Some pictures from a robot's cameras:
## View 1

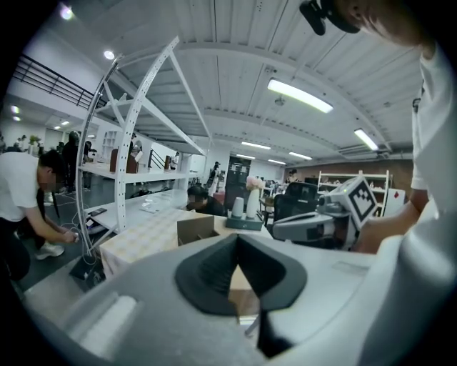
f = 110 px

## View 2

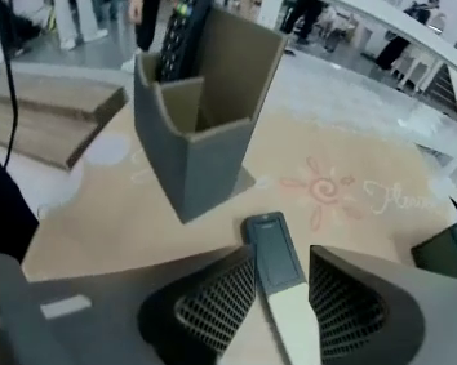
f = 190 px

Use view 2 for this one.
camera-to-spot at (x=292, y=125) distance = 1 foot
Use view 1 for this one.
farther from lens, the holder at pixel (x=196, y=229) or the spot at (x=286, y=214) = the spot at (x=286, y=214)
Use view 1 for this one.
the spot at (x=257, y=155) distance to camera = 16 feet
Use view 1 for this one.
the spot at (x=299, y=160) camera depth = 16 feet
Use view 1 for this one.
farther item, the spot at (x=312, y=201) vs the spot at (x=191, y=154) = the spot at (x=191, y=154)
